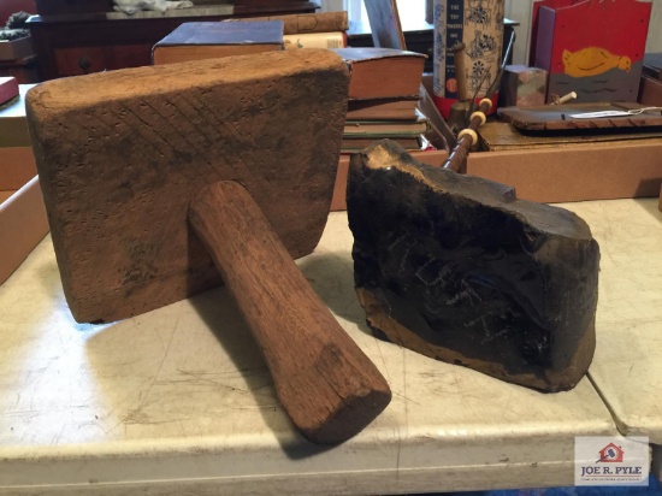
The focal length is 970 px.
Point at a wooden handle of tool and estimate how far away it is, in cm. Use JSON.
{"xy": [288, 320], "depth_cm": 50.1}
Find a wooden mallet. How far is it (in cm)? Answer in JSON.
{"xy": [207, 208], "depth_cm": 55.0}
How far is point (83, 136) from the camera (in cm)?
49.3
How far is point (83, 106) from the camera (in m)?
0.485
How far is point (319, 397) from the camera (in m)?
0.470
